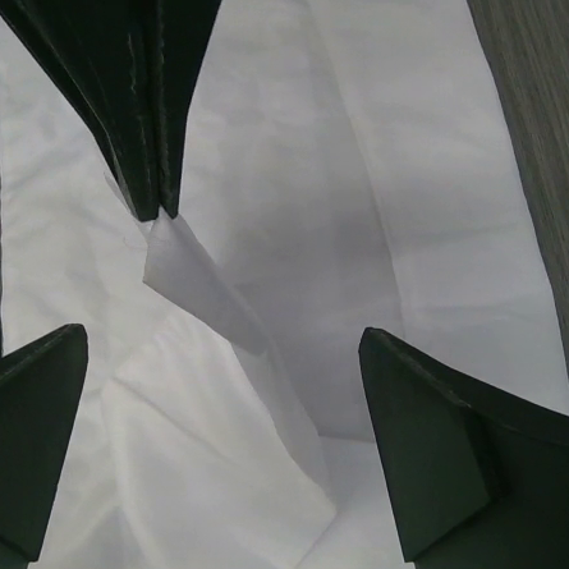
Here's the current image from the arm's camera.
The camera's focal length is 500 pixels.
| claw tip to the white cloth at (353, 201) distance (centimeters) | 21.2 |
